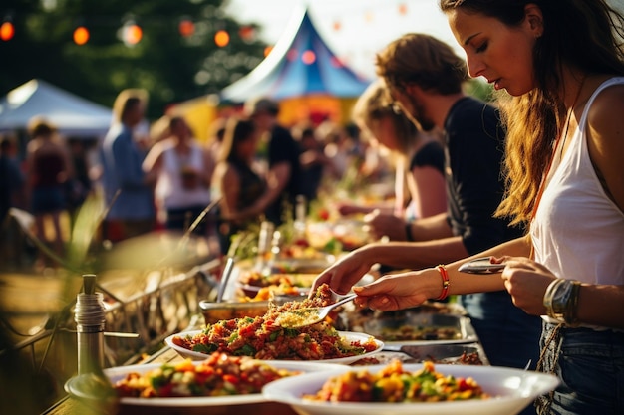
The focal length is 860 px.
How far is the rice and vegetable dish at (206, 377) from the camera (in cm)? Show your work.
Endpoints: (124, 377), (297, 372)
True size ≈ 33.0 cm
Apparent size = √((297 − 124)² + (377 − 372)²) = 173 px
Distance = focal length × true size ÷ apparent size = 860 × 33.0 ÷ 173 = 164.0 cm
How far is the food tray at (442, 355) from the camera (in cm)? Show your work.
Endpoints: (386, 350), (480, 355)
True size ≈ 28.4 cm
Apparent size = √((480 − 386)² + (355 − 350)²) = 94 px
Distance = focal length × true size ÷ apparent size = 860 × 28.4 ÷ 94 = 259.8 cm
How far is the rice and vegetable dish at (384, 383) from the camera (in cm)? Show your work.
Endpoints: (304, 395), (488, 395)
True size ≈ 32.2 cm
Apparent size = 488 − 304 = 184 px
Distance = focal length × true size ÷ apparent size = 860 × 32.2 ÷ 184 = 150.5 cm
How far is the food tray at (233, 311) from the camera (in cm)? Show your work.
Endpoints: (200, 308), (268, 308)
True size ≈ 20.8 cm
Apparent size = 268 − 200 = 68 px
Distance = focal length × true size ÷ apparent size = 860 × 20.8 ÷ 68 = 263.1 cm
